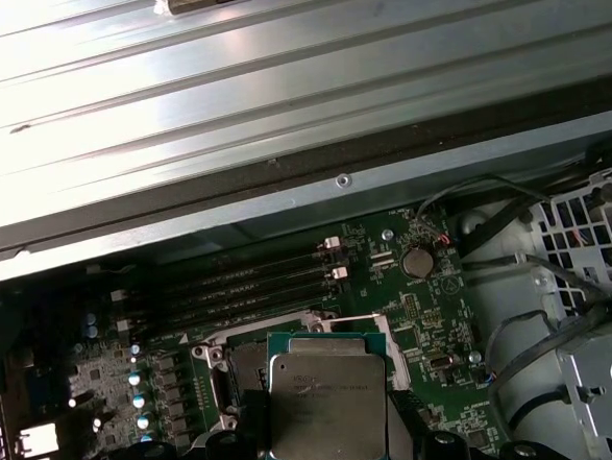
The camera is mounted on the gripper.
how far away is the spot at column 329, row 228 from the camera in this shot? 0.290 metres from the camera.
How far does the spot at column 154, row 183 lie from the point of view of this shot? It's 0.313 metres away.
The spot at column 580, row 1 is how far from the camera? Looks like 0.322 metres.
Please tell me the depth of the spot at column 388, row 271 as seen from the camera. Maybe 0.287 metres.
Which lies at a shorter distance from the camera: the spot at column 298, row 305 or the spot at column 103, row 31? Pretty sure it's the spot at column 298, row 305.
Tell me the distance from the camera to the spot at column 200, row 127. Somewhere near 0.317 metres.
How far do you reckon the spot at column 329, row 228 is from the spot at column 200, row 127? My estimate is 0.129 metres.
